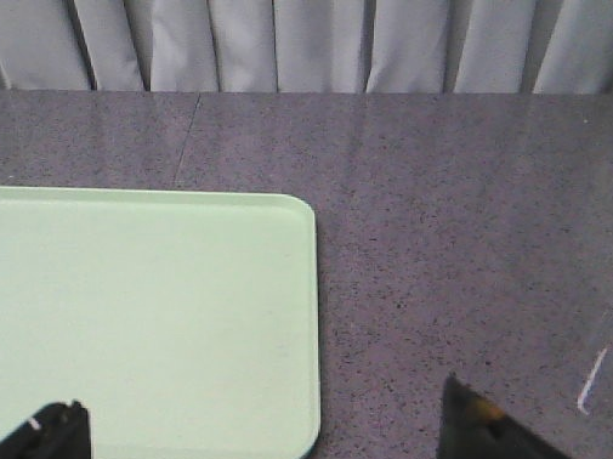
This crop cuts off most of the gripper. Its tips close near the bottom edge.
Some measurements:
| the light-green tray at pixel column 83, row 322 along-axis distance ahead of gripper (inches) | 10.8 |
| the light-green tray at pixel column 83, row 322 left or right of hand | left |
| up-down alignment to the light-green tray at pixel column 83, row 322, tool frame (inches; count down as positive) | 4.0 |
